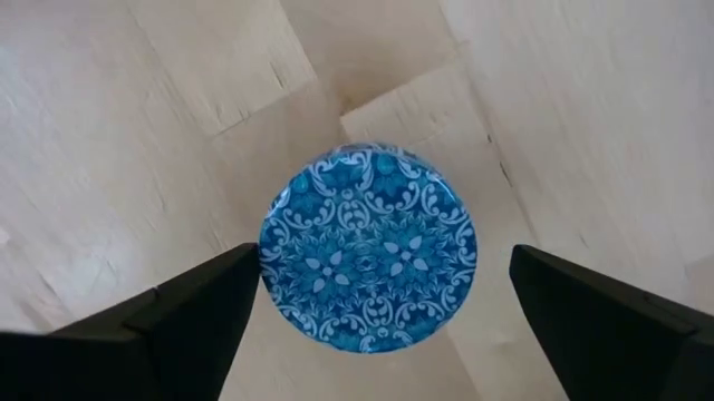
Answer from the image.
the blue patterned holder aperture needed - 2.4 in
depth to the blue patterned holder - 4.0 in
